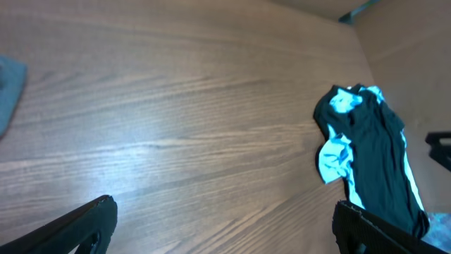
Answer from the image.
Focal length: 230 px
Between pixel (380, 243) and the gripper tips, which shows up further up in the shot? the gripper tips
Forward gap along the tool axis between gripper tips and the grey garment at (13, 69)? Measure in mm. 203
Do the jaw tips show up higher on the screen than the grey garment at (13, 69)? no
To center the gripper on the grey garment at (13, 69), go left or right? left
